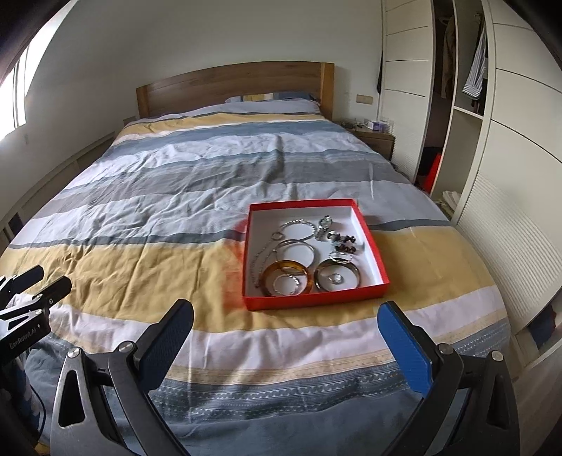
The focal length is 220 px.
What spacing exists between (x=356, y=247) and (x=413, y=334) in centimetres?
30.9

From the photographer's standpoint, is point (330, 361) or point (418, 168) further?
point (418, 168)

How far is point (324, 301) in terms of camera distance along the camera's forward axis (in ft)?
0.926

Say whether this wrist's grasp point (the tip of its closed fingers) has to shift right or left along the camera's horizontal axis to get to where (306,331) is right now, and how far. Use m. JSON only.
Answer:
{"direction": "right", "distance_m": 0.026}

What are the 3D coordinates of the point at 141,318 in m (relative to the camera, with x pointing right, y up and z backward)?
(-0.217, -0.119, -0.258)

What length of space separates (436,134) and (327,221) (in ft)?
4.754

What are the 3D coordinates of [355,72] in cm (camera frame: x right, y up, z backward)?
(64.6, 155.3, -149.6)

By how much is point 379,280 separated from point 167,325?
300mm

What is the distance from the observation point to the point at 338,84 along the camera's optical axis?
62.21 inches

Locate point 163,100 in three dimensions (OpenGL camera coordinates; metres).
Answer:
(-1.143, 1.302, -1.482)

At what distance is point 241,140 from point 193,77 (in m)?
1.293

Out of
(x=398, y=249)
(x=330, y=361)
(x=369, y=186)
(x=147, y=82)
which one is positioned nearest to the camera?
(x=330, y=361)

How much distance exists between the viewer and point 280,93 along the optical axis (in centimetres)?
153.2

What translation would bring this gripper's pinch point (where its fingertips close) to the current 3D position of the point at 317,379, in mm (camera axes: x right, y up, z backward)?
(35, -125, -80)

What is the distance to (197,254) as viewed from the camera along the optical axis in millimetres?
366

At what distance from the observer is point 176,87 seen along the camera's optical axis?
142.7 cm

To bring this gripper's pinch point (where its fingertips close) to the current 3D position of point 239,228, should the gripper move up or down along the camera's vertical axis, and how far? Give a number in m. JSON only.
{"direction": "up", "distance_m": 0.058}

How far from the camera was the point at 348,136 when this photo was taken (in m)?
0.941

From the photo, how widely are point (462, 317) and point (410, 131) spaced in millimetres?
1576

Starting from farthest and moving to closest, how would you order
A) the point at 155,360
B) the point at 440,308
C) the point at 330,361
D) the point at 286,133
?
1. the point at 286,133
2. the point at 440,308
3. the point at 330,361
4. the point at 155,360

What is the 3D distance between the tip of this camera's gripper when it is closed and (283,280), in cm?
19.9

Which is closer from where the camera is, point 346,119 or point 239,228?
point 239,228

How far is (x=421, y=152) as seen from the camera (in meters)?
1.240

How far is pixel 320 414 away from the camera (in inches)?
6.98

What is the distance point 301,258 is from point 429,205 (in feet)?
1.276

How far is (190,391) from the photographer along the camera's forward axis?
0.193 metres

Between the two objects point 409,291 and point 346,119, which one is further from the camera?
point 346,119
